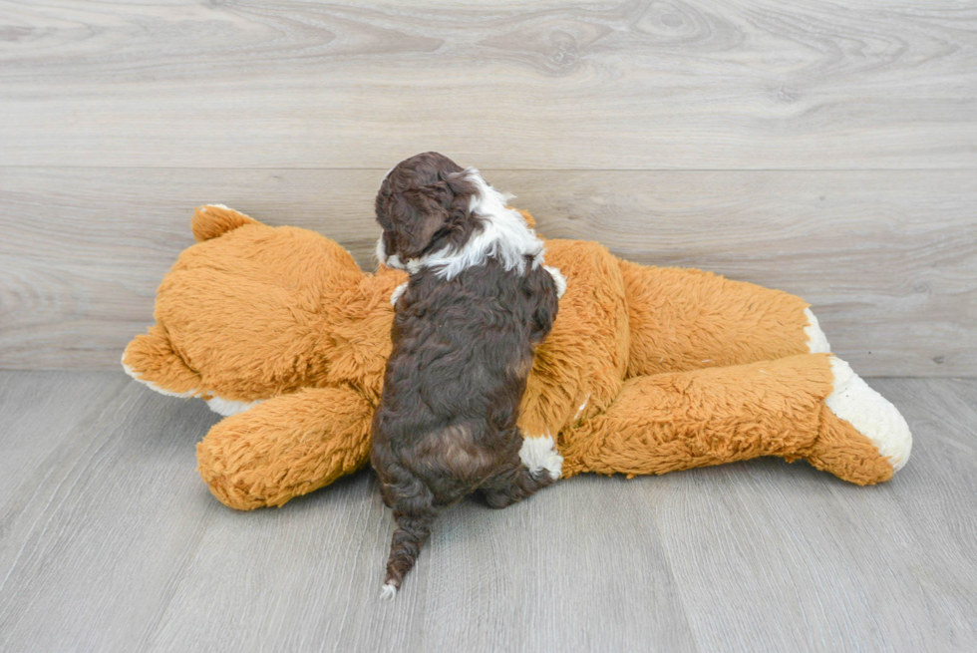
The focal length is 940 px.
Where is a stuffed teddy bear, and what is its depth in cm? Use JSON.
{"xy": [577, 391], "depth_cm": 79.1}
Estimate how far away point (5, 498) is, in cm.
78.7
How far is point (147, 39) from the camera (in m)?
0.850
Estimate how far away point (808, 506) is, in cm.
77.8
